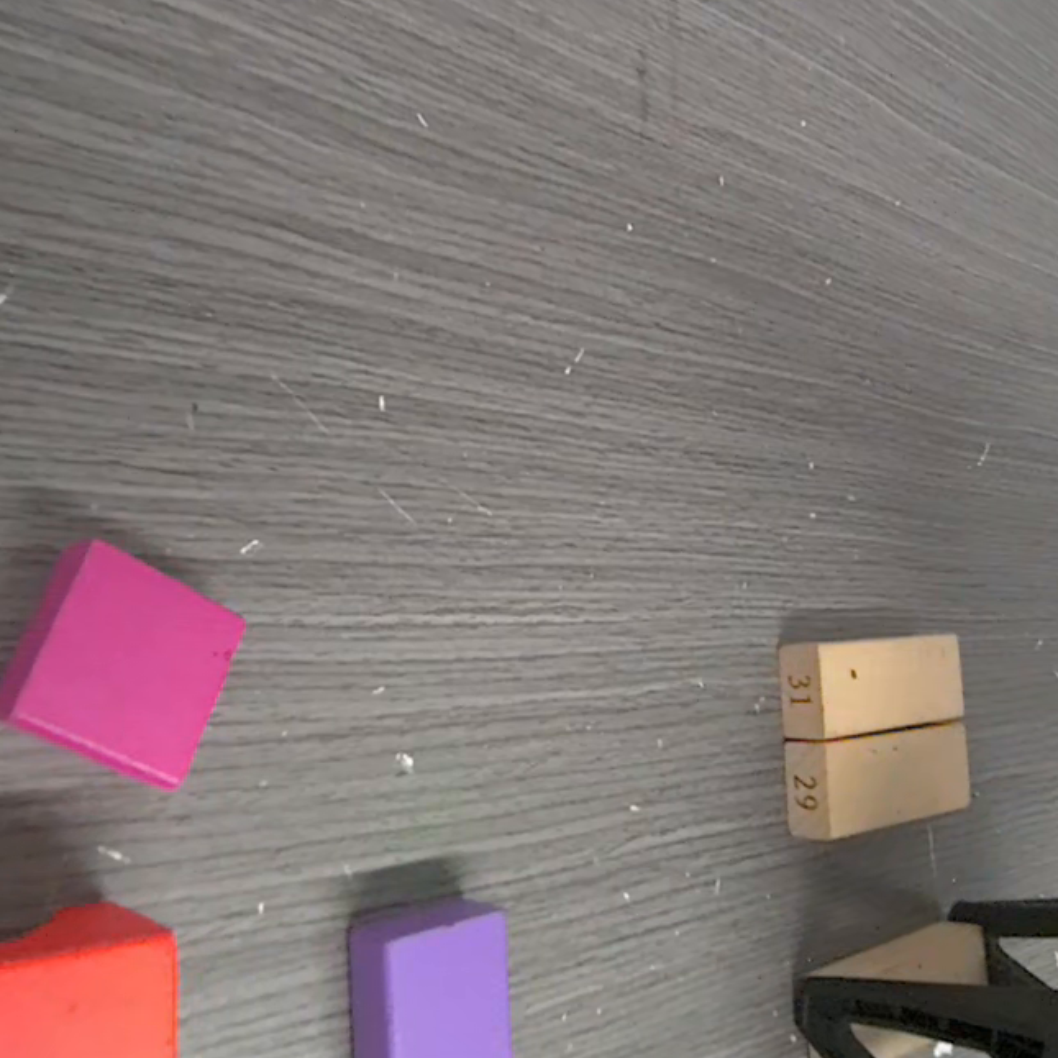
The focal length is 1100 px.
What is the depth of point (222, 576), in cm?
20.8
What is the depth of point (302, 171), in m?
0.23
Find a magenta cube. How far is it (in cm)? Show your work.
Pixel: (120, 663)
Endpoints: (31, 623), (215, 702)
Size in pixels = √((215 - 31)² + (702 - 623)²) = 200 px
Actual size ≈ 3.2 cm
Distance = focal length · actual size / size in pixels = 1100 · 3.2 / 200 = 17.6 cm
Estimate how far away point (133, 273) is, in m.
0.20
